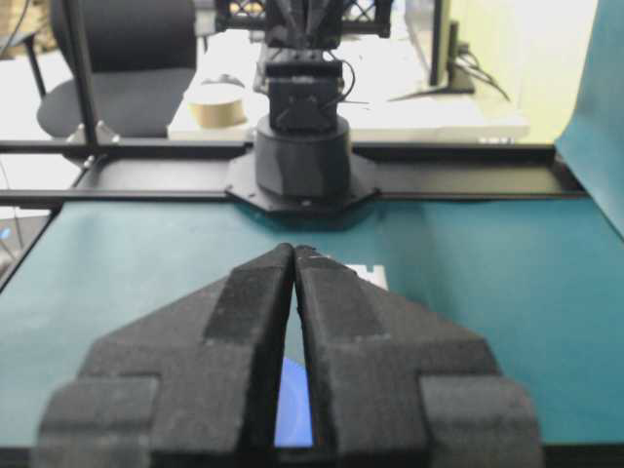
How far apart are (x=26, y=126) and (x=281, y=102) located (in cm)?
262.1

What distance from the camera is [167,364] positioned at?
81 mm

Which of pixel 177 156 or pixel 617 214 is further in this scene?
pixel 177 156

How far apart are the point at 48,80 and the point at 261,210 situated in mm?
2857

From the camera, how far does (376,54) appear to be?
1.51 metres

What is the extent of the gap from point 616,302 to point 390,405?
2.056ft

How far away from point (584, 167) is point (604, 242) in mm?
148

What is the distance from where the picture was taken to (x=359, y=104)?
121.1 cm

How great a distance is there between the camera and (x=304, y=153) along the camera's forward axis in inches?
28.95

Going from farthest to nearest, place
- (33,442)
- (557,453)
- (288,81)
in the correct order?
(288,81) > (33,442) > (557,453)

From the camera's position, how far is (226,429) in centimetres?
7.8

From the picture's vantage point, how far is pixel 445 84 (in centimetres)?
128.0

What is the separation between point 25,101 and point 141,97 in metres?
1.59

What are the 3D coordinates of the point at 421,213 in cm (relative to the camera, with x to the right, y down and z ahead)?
(14.2, -3.8, 79.2)

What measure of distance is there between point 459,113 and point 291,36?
0.59 meters

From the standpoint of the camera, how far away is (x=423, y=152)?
93.6cm

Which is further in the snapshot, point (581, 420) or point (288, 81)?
point (288, 81)

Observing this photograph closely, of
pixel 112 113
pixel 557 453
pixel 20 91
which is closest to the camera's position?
pixel 557 453

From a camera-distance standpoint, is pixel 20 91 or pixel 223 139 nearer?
pixel 223 139

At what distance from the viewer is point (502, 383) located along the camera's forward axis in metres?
0.08

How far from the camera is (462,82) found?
1.30 metres

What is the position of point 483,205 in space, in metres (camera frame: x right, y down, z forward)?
(0.225, -0.049, 0.816)

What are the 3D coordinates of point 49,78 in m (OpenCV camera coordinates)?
(-1.325, -0.846, 3.243)
